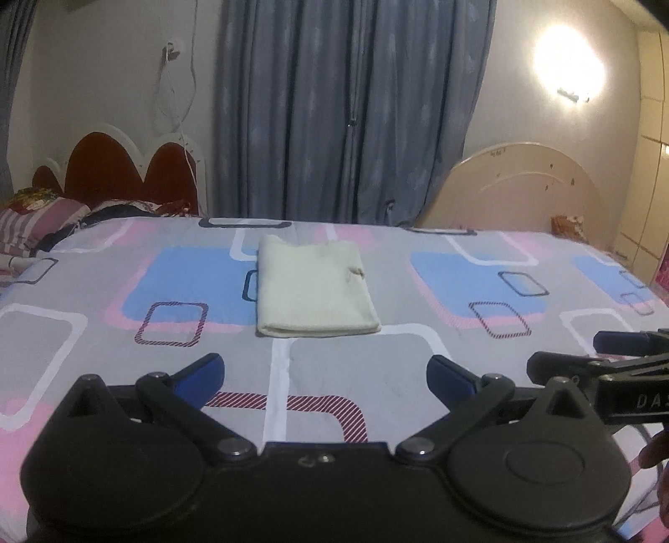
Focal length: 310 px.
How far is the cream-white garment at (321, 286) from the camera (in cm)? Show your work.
Physical span: about 18.6 cm
Endpoints: (258, 286), (366, 286)
Apparent span = 366 - 258 = 108 px
Depth = focal length * physical span / apparent span = 310 * 18.6 / 108 = 53.4 cm
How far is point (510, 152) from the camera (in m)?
1.51
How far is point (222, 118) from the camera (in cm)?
128.3
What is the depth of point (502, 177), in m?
1.59
